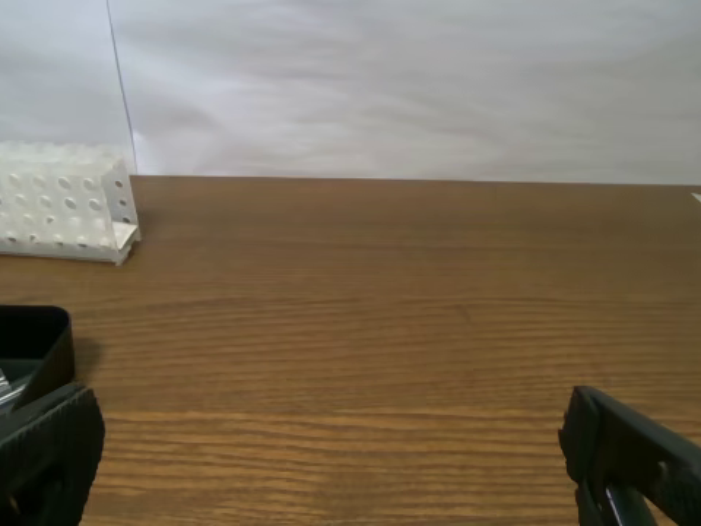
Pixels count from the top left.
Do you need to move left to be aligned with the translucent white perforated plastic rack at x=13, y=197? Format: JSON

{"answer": true}

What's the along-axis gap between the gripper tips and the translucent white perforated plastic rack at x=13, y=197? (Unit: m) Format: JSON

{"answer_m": 0.324}

